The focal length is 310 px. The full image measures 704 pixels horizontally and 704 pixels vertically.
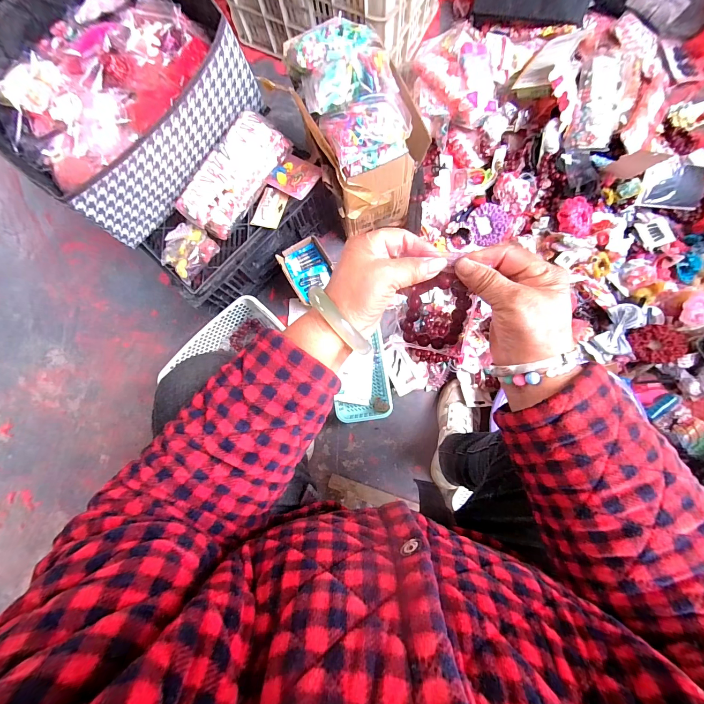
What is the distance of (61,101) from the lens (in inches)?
19.70

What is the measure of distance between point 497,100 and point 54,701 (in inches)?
43.22

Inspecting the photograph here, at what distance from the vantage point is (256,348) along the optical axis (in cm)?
25.0

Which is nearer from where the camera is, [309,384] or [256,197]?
[309,384]

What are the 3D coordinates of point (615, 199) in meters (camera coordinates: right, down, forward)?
(0.633, -0.368, 0.753)

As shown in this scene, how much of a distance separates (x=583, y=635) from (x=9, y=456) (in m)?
1.223

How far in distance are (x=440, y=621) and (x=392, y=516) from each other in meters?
0.093

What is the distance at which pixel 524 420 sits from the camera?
0.783ft

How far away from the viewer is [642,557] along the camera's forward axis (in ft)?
0.677

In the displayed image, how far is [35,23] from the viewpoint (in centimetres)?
55.4

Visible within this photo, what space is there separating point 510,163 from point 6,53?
40.24 inches

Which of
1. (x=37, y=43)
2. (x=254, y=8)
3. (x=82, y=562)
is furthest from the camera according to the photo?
(x=254, y=8)

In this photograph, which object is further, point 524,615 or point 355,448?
point 355,448

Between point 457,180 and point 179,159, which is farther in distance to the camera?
point 457,180

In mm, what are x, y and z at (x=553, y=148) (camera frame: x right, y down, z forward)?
(476, -483, 742)

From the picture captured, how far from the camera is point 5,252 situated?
88.3 cm

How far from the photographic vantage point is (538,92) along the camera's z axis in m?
0.815

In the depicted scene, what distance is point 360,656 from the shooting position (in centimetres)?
14.6

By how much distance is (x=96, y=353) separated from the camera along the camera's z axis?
83.0cm

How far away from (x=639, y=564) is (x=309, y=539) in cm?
22.1

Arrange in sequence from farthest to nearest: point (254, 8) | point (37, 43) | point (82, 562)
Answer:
point (254, 8) > point (37, 43) > point (82, 562)

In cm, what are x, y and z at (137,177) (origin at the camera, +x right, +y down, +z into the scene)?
(-35.5, -28.8, 51.8)

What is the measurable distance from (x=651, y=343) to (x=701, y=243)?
0.869 feet
